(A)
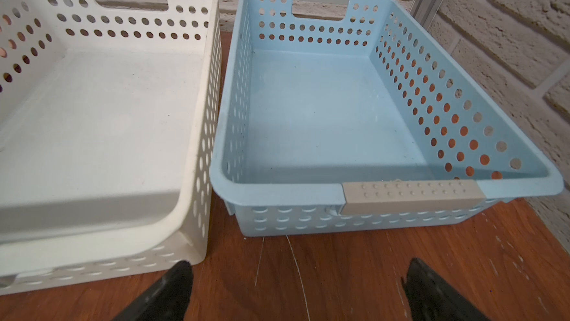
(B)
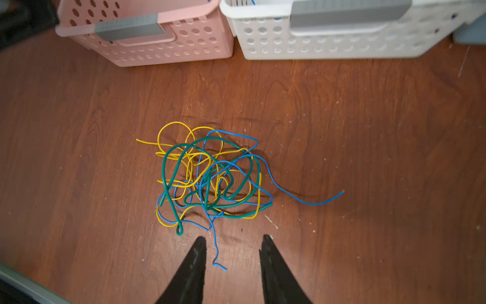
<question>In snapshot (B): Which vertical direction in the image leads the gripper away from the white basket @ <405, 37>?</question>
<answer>Down.</answer>
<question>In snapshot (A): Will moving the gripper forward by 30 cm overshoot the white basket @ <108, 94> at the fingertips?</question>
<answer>Yep.</answer>
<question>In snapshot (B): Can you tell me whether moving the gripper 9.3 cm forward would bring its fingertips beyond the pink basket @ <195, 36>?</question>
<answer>Nope.</answer>
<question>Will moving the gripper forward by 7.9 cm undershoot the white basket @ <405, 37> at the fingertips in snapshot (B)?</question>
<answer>Yep.</answer>
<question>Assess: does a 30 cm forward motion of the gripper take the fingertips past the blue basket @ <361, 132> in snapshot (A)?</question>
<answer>Yep.</answer>
